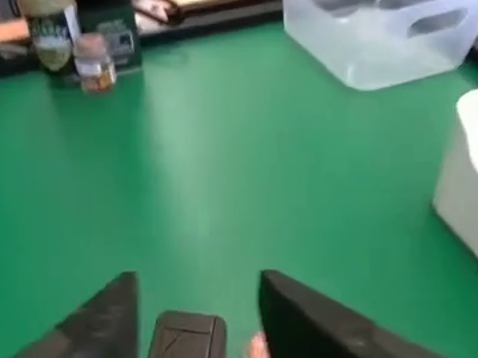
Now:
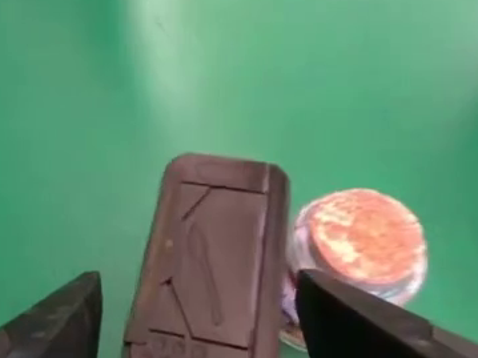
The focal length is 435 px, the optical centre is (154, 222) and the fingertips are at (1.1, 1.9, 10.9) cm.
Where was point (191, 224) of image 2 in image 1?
[170, 352]
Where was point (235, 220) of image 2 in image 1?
[193, 349]
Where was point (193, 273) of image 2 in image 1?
out of view
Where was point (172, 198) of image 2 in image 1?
[160, 337]
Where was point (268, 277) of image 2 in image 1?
out of view
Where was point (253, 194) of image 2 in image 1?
[204, 334]
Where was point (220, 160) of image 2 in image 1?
[186, 314]
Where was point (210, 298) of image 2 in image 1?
out of view
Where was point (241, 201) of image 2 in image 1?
[197, 338]
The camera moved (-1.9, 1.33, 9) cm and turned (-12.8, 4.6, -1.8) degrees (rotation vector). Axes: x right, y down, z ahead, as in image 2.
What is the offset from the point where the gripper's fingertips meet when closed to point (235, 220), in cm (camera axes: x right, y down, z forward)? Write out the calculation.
Same point in image 1: (193, 349)
Lens distortion: small
Without the rotation = (193, 349) rotated by (12.8, -4.6, 1.8) degrees = (155, 249)
Shift in x = 155 - 235 = -80 px
Pixels from centre = 155 - 154 = 1 px
Depth = (focal length × move right - pixels from centre × move ahead) / shift = (435 × (-1.9) - 1 × 9) / (-80) = (-826.5 - 9) / (-80) = -835.5 / (-80) = 10.4 cm
Right of the camera = (x - centre x) × depth / focal length = (235 - 154) × 10.4 / 435 = 1.9 cm
Down from the camera = (y - centre y) × depth / focal length = (220 - 222) × 10.4 / 435 = 0.0 cm
Offset = (right, down, depth) - fingertips = (1.9, 0.0, 10.4) - (1.1, 1.9, 10.9) = (0.8, -1.9, -0.5) cm
Between the fingers? no
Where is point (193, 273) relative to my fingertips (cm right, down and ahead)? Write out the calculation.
Same point in image 1: out of view, so can't triangulate
Depth by eye ≈ 9.1 cm
Right of the camera = (x - centre x) × depth / focal length = (193 - 154) × 9.1 / 435 = 0.8 cm
Down from the camera = (y - centre y) × depth / focal length = (273 - 222) × 9.1 / 435 = 1.1 cm
Offset = (right, down, depth) - fingertips = (0.8, 1.1, 9.1) - (1.1, 1.9, 10.9) = (-0.3, -0.8, -1.8) cm
Between the fingers? maybe
